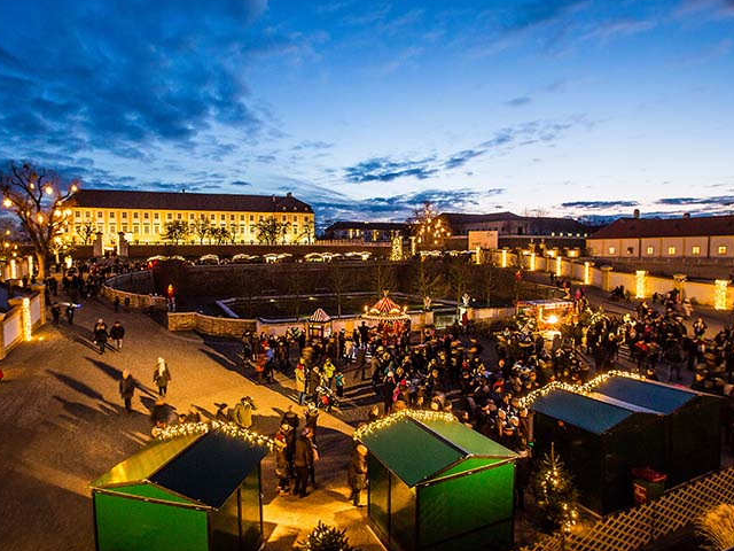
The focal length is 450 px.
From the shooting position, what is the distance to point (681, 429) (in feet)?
26.2

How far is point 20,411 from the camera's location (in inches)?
401

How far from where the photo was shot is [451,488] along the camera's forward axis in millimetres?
5828

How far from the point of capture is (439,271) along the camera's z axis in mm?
48809

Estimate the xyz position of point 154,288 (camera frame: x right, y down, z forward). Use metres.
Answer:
(-17.54, 1.10, 36.09)

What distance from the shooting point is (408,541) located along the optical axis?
19.2 feet

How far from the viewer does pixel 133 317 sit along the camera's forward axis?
70.5 feet

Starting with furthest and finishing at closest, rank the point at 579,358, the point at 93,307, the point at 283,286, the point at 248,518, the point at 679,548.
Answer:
1. the point at 283,286
2. the point at 93,307
3. the point at 579,358
4. the point at 679,548
5. the point at 248,518

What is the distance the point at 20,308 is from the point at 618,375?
18.6m

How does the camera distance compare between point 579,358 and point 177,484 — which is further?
point 579,358

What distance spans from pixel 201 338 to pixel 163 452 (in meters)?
15.1

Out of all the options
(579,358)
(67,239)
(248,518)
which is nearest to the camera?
(248,518)

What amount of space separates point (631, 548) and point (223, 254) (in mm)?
55071

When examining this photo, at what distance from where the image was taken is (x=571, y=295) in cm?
3036

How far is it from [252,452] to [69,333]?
600 inches

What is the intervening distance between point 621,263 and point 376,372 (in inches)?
1425

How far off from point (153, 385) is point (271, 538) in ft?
28.3

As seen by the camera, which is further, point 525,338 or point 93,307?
point 93,307

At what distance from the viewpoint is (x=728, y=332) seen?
15204 millimetres

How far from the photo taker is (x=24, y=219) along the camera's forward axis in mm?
26766

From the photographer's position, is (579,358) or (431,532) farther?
(579,358)

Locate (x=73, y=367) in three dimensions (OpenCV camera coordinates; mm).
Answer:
(-9214, 2908, 13572)

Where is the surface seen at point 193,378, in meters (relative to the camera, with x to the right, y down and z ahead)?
(-5.71, 3.37, 14.44)
